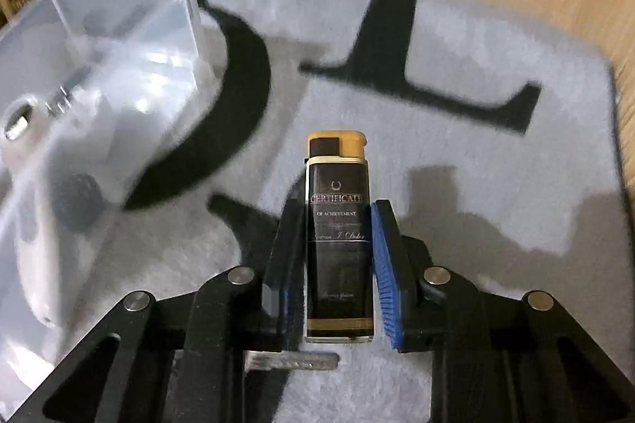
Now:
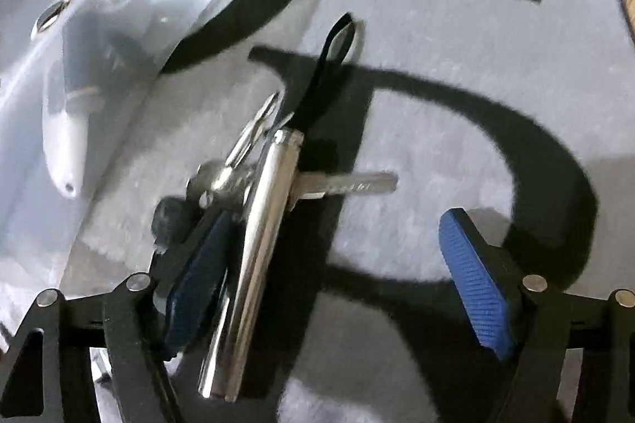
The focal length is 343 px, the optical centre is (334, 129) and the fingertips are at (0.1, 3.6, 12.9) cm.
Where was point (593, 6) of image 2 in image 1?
[581, 132]
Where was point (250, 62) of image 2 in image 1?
[210, 213]
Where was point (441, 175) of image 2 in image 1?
[382, 358]
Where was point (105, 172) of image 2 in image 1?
[77, 304]
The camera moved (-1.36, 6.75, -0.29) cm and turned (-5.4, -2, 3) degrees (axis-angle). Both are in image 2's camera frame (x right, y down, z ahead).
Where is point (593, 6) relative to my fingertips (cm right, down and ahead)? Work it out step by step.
In image 1: (581, 132)
Lens distortion: too large to triangulate
Depth by eye ≈ 19.3 cm
Right of the camera ≈ 19.7 cm
Down from the camera ≈ -9.3 cm
Offset = (right, down, depth) − fingertips = (19.7, -9.3, 19.3) − (0.1, 3.6, 12.9) = (19.6, -12.9, 6.4) cm
Between the fingers? no
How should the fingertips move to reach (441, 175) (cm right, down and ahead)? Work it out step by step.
In image 1: (382, 358)
Lens distortion: too large to triangulate
Depth by eye ≈ 13.7 cm
Right of the camera ≈ 4.5 cm
Down from the camera ≈ 1.9 cm
Offset = (right, down, depth) − fingertips = (4.5, 1.9, 13.7) − (0.1, 3.6, 12.9) = (4.4, -1.7, 0.8) cm
Between the fingers? maybe
